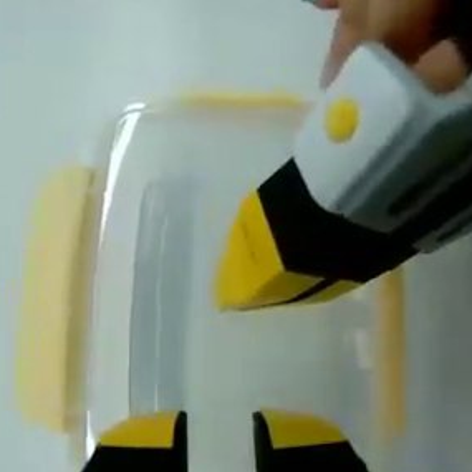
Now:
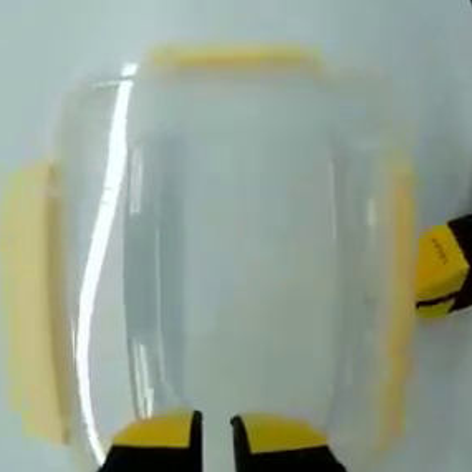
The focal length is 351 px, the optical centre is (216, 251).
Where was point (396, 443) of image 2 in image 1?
[400, 454]
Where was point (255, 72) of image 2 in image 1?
[260, 117]
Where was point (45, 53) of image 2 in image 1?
[81, 91]
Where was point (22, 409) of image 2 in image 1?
[12, 413]
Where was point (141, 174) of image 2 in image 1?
[159, 193]
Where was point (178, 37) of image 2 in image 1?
[196, 87]
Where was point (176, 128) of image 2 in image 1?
[192, 157]
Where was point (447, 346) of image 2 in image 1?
[441, 353]
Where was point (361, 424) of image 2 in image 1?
[364, 433]
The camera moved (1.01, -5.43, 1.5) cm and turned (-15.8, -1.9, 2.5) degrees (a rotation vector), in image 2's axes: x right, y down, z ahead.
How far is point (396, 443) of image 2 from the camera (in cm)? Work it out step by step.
Same point in image 1: (400, 454)
Lens distortion: too large to triangulate
Depth by eye ≈ 18.8 cm
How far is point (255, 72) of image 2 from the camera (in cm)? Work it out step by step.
Same point in image 1: (260, 117)
Lens distortion: too large to triangulate
Depth by eye ≈ 19.3 cm
